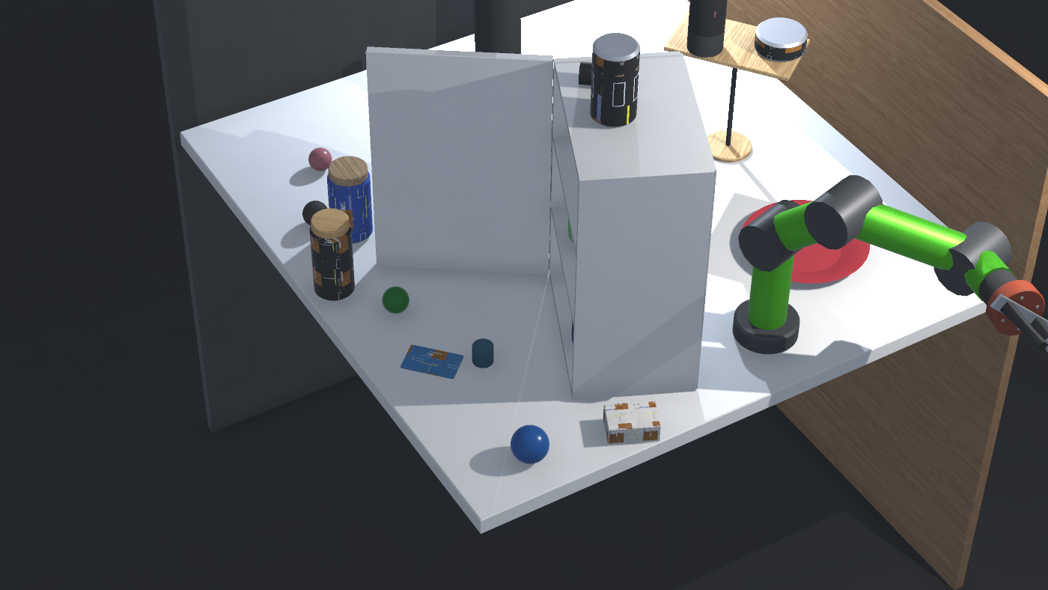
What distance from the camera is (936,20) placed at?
3.326m

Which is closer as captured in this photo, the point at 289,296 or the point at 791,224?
the point at 791,224

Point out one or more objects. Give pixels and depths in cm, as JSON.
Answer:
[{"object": "can", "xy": [614, 79], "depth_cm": 293.1}, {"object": "box", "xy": [631, 422], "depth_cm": 310.6}]

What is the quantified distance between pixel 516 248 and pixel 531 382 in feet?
0.837

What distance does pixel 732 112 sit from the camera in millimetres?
3590

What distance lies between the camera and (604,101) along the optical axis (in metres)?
2.960

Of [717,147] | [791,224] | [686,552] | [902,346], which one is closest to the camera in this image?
[791,224]

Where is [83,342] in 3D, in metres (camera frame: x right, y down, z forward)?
(-0.902, 0.097, 4.339)

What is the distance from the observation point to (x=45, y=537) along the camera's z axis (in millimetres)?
3944

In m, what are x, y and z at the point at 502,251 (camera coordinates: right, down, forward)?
(-0.034, -0.069, 3.364)

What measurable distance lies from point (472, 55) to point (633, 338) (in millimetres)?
478

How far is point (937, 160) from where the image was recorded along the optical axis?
3.453 metres

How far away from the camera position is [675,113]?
3.018 meters

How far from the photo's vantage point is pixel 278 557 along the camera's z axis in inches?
154.06

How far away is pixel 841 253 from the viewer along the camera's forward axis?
3.434 m

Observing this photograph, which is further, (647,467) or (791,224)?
(647,467)

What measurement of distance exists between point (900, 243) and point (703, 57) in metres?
0.596

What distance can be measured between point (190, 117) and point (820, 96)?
43.07 inches
